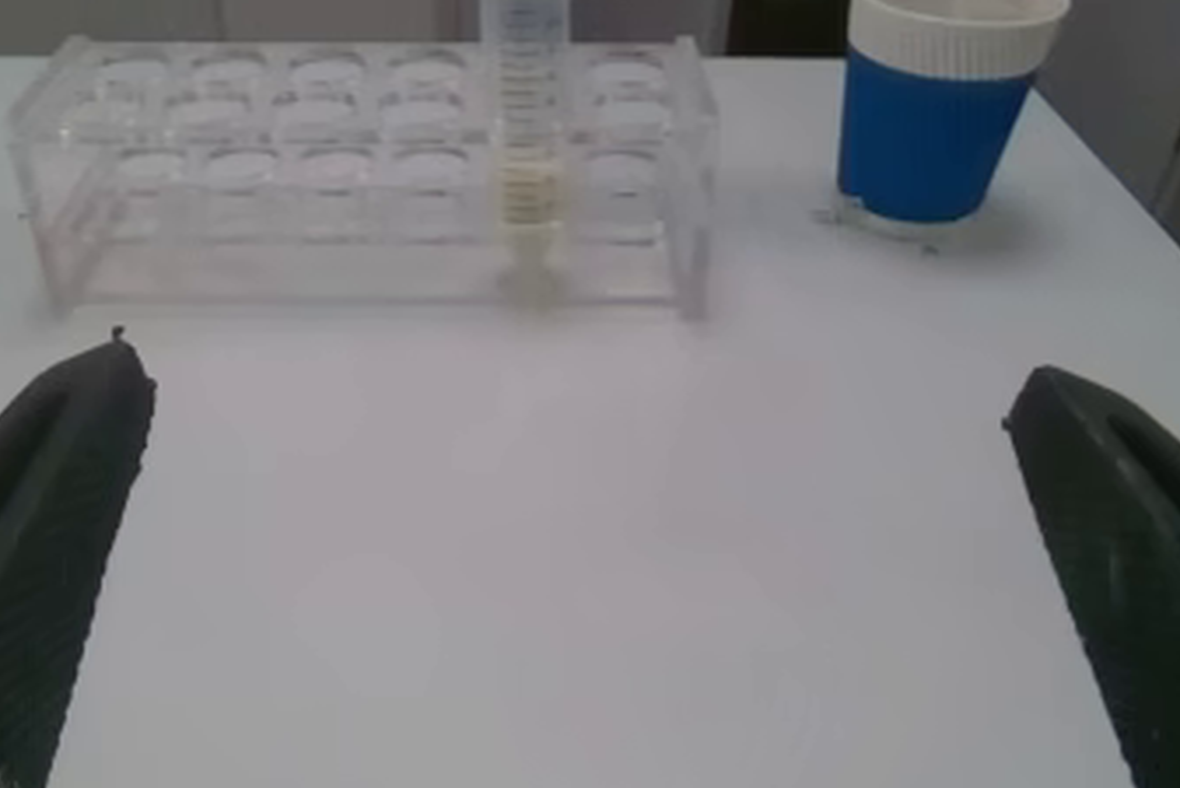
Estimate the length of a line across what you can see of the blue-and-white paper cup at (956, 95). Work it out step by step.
Real span ≈ 6.4 cm
Opposite edges: (844, 88), (1022, 100)
Span in the image = √((1022 - 844)² + (100 - 88)²) = 178 px
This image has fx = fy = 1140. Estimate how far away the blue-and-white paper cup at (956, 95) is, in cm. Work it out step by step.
Depth = focal length · real span / span in the image = 1140 · 6.4 / 178 = 41.0 cm
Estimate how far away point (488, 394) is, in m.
0.38
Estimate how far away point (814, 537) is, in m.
0.33
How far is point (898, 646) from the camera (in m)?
0.30
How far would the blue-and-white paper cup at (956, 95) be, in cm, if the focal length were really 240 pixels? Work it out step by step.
Depth = focal length · real span / span in the image = 240 · 6.4 / 178 = 8.6 cm
